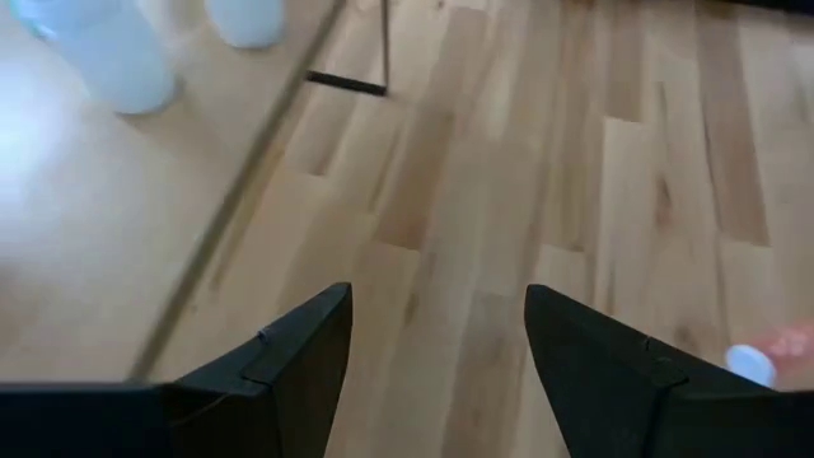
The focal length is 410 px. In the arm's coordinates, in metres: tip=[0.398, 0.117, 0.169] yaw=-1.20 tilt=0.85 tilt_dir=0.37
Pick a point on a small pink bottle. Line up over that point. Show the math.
Small pink bottle: at (765, 358)
Going straight down, the gripper lands at: (425, 394)
Offset right in the image ≈ 0.218 m
Offset up in the image ≈ 0.019 m
Image right, in the arm's axes = (cos(yaw), sin(yaw)) = (cos(-1.20), sin(-1.20)) = (0.362, -0.932)
Image up, in the arm's axes = (-sin(yaw), cos(yaw)) = (0.932, 0.362)
Move = offset right * image right + offset up * image up = 0.218 * (0.362, -0.932) + 0.019 * (0.932, 0.362) = (0.097, -0.196) m
Goal = tip + move = (0.398, 0.117) + (0.097, -0.196) = (0.495, -0.079) m
Distance to move = sqrt(0.097^2 + (-0.196)^2) = 0.219 m
Already lined up (within 0.02 m)? 0.219 >= 0.02, so no
